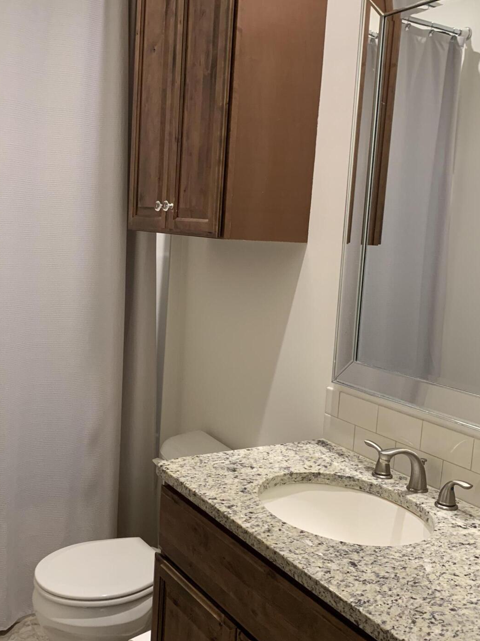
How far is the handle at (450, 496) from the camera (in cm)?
156.3
